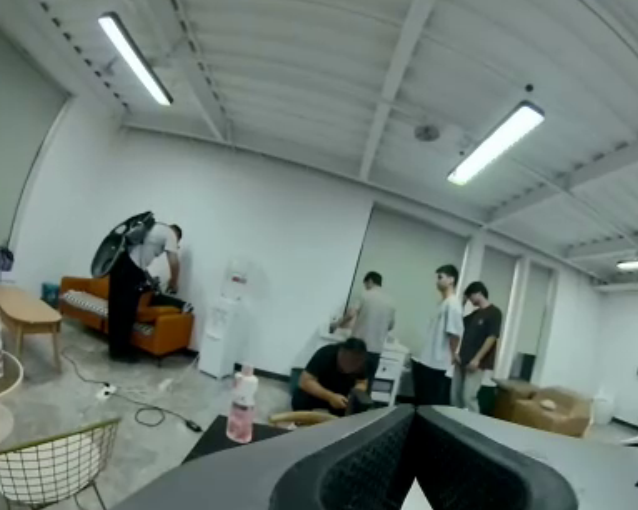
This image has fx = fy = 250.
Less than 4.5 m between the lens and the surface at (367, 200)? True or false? true
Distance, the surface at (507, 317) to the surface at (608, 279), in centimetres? roughly 235.5 cm
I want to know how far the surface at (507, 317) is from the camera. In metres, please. Close to 2.911 m.
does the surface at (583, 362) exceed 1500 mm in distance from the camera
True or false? true
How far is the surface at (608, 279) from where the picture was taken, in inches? Its depth is about 97.5 in.
